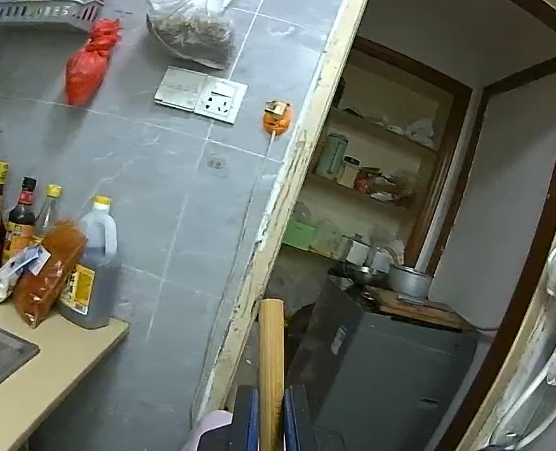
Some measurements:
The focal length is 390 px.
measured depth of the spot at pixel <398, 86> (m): 2.12
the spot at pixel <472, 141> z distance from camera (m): 1.87
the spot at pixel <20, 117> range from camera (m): 0.74
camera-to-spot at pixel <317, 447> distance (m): 0.08
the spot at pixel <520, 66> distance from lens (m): 1.52
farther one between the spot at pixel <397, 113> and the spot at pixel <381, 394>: spot at pixel <397, 113>
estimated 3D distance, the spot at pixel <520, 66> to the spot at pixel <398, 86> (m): 0.76
